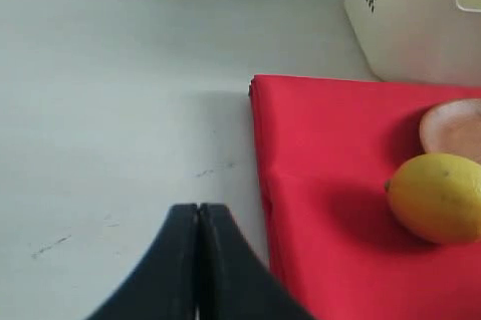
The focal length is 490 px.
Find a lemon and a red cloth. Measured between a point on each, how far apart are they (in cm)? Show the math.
Lemon: pixel (444, 196), depth: about 29.3 cm
Red cloth: pixel (419, 305), depth: about 27.7 cm
Gap in the image plane: about 6.2 cm
Depth gap = 29.3 - 27.7 = 1.6 cm
Distance = sqrt(gap in the image plane^2 + depth gap^2) = sqrt(6.2^2 + 1.6^2) = 6.4 cm
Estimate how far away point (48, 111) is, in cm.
44.7
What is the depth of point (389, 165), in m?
0.37
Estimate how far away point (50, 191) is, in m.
0.37
